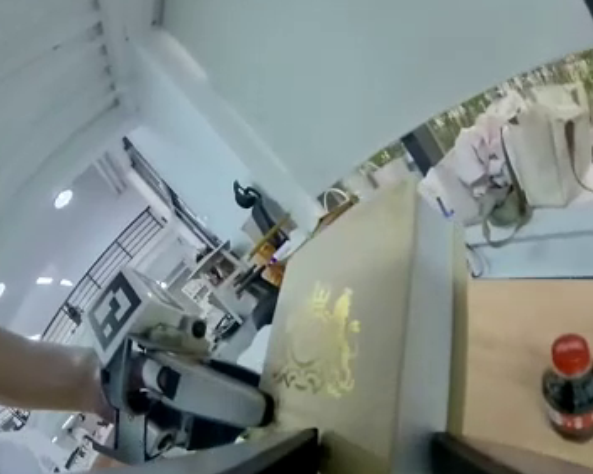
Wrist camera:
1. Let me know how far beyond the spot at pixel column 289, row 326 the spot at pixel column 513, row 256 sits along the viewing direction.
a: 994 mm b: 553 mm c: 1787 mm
b
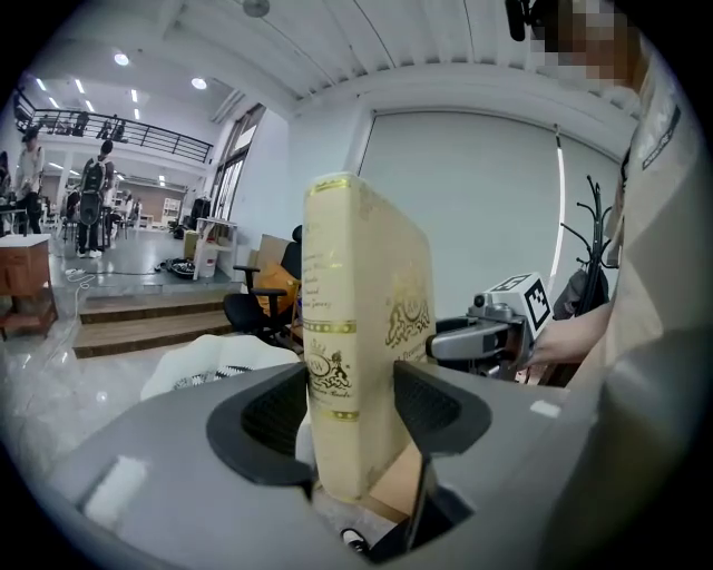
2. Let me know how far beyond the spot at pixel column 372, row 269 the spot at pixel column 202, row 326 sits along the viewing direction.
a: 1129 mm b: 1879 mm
a
